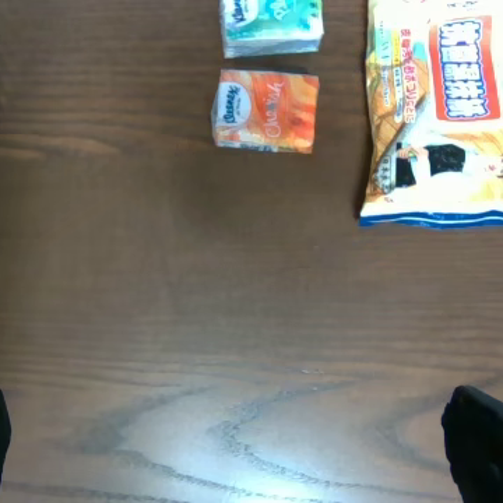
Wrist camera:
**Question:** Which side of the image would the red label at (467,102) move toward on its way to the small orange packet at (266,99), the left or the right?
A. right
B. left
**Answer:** B

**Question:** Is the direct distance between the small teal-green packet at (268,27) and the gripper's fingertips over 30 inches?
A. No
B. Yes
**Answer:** A

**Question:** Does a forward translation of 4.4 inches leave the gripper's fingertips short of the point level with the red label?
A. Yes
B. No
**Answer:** A

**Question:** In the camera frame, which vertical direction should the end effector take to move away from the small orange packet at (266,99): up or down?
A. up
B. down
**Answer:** B

